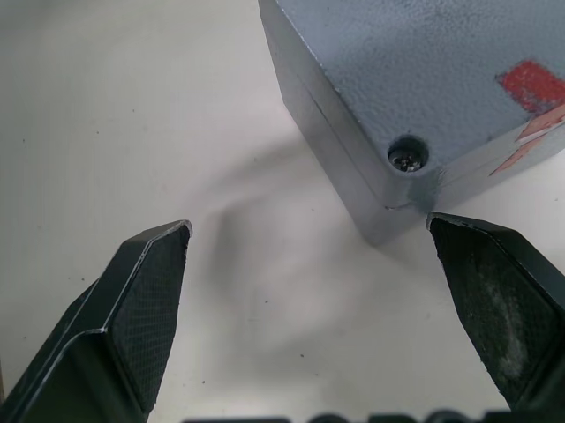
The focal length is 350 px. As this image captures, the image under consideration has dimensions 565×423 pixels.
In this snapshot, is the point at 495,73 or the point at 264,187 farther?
the point at 264,187

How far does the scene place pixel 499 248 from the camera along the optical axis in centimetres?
7.0

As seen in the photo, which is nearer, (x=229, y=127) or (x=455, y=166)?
(x=455, y=166)

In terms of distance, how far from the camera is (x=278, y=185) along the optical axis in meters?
0.13

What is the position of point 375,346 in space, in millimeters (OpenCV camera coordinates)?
(29, 43, 109)

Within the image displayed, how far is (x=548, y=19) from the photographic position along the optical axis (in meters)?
0.08

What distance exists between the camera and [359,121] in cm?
7.3

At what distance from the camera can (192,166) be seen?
14.2 centimetres

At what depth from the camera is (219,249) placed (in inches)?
5.06

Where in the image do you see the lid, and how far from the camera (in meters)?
(424, 79), 0.075 meters

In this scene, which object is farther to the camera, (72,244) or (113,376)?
(72,244)

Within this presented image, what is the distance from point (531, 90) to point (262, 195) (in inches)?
3.45

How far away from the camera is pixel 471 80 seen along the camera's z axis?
0.07 meters

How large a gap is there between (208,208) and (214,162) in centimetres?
2.0

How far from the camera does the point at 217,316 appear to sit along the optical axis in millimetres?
121

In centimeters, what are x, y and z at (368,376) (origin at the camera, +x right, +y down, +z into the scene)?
(2.7, 5.1, 10.7)

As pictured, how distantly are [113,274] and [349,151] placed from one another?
0.195ft

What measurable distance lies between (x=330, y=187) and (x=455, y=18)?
0.07m
